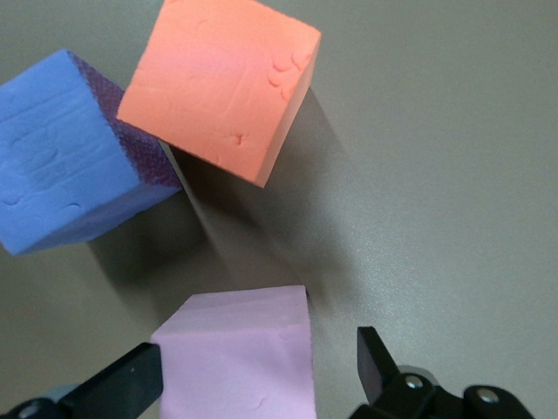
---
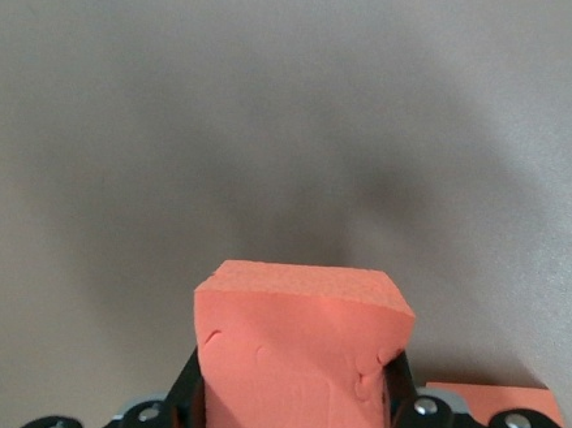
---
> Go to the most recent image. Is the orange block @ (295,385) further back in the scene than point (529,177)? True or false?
False
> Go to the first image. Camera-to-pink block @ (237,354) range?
12.7 centimetres
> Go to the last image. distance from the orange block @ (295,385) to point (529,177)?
17.3 centimetres
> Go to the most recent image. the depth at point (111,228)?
33.3 centimetres
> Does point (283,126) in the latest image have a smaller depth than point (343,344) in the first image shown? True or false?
False
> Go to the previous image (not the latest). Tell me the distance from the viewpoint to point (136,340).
18.9 centimetres
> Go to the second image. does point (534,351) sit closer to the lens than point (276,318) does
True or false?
False
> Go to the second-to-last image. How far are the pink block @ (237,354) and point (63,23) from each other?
19.6 centimetres
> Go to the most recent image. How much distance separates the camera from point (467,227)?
25.5 centimetres
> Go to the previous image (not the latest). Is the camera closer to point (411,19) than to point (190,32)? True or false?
False
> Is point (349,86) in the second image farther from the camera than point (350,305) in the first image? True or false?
True
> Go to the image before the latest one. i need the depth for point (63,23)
18.3 centimetres
